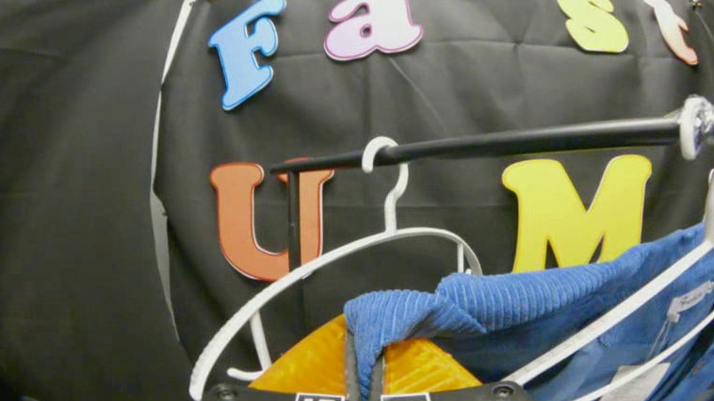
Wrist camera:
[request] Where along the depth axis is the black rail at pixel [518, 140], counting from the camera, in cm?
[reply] 16.4 cm.
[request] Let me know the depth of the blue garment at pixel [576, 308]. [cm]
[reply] 12.4 cm.
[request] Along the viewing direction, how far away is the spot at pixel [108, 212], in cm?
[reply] 49.8 cm.
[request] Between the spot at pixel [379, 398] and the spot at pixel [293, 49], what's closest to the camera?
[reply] The spot at pixel [379, 398].
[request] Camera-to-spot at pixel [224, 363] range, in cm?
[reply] 63.3 cm.
